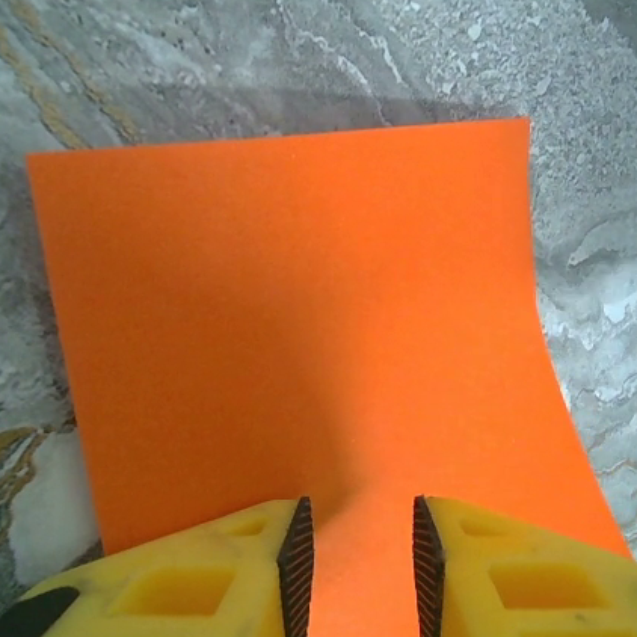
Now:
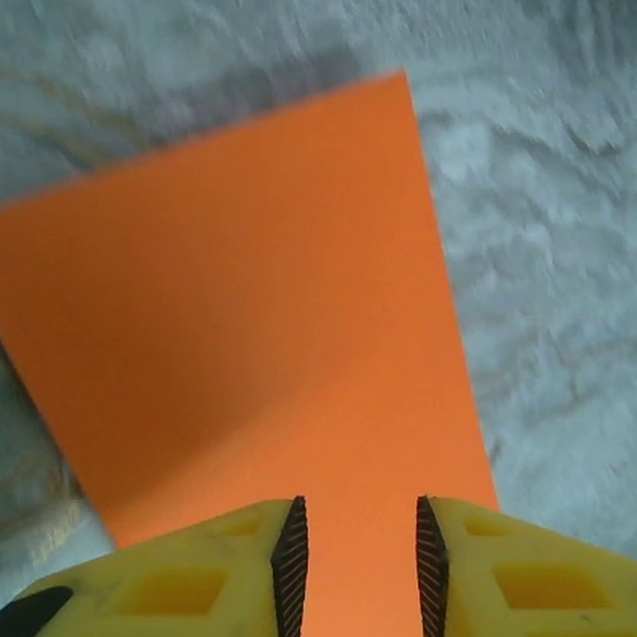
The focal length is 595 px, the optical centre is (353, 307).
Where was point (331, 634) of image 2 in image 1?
out of view
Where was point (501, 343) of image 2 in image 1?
out of view
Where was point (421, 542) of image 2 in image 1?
on the gripper
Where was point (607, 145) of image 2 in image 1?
out of view
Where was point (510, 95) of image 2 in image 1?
out of view
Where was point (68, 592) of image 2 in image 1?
on the gripper
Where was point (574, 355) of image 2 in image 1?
out of view
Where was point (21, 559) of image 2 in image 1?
out of view
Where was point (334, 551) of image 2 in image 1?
out of view
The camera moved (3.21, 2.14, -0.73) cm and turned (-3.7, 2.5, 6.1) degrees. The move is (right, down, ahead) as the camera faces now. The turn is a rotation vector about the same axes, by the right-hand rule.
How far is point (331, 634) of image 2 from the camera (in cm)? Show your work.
Same point in image 1: out of view, so can't triangulate
Depth ≈ 13.6 cm
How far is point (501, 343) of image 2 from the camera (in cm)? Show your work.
Same point in image 1: out of view, so can't triangulate
Depth ≈ 17.9 cm
